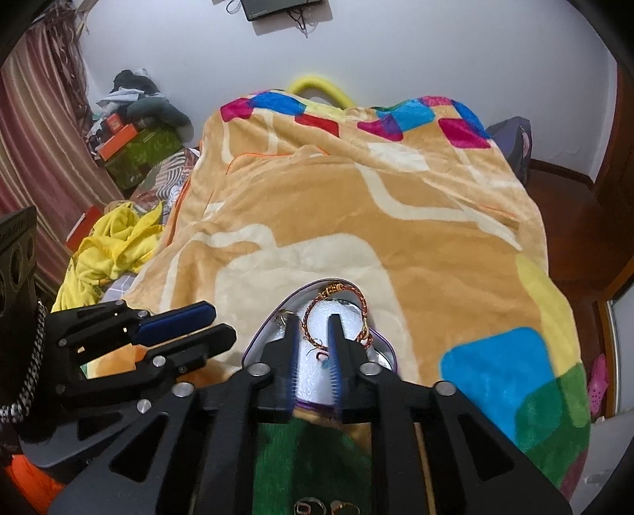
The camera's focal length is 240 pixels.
foreground pick, the orange patterned blanket located at [357, 206] vs point [255, 114]: The orange patterned blanket located at [357, 206]
estimated 3D distance, point [255, 114] to the orange patterned blanket located at [357, 206]: 40.6 centimeters
point [276, 222]–point [446, 373] distance: 21.7 centimeters
